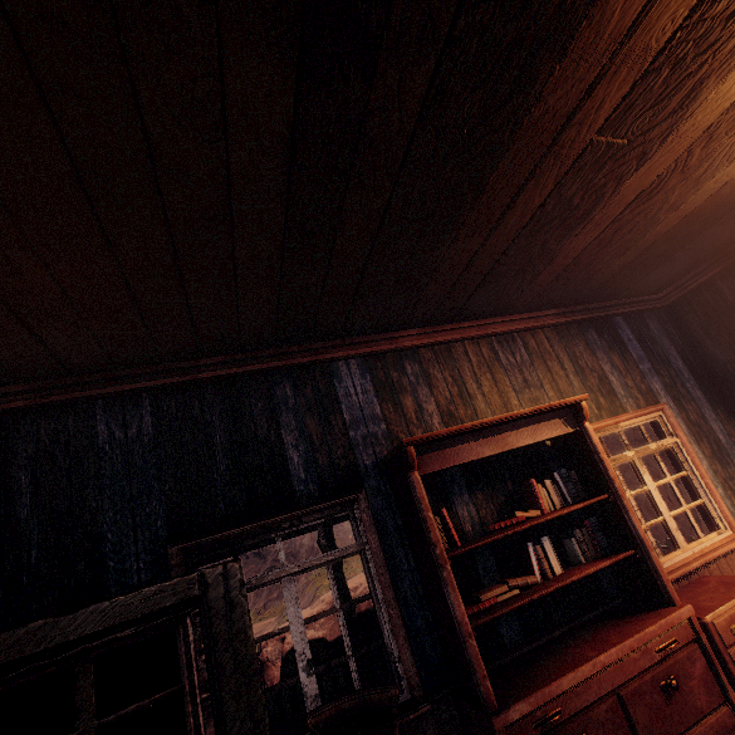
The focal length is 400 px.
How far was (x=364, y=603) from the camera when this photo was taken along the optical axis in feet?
30.4

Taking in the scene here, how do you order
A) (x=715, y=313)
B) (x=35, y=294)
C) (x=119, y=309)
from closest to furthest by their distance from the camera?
(x=35, y=294)
(x=119, y=309)
(x=715, y=313)

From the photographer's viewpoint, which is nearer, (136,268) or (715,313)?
(136,268)

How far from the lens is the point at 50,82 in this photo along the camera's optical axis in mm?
1573

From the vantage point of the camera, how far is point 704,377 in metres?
5.35

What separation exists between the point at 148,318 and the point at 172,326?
189mm

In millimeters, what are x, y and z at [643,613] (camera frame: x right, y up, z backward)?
(2337, -2079, -3252)

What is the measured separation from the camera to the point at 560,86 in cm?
220

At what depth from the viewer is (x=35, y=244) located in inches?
85.2

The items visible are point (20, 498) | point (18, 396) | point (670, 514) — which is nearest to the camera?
point (20, 498)

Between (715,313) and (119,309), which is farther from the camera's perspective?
(715,313)

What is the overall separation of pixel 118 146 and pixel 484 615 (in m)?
3.66

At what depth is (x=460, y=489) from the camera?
3804mm

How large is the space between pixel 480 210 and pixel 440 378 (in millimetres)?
1866

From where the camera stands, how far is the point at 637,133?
2.69 meters

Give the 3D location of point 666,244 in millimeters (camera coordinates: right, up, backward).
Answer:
(3268, 1335, -4333)

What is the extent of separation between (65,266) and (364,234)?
1788 mm

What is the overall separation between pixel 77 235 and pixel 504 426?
133 inches

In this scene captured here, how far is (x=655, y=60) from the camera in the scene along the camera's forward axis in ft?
7.29

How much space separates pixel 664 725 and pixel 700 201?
4335 millimetres

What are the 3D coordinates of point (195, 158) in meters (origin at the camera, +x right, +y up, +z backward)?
(-0.82, 1.00, -1.99)

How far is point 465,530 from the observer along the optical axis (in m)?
3.64

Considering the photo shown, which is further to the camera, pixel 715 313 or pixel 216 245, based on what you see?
pixel 715 313
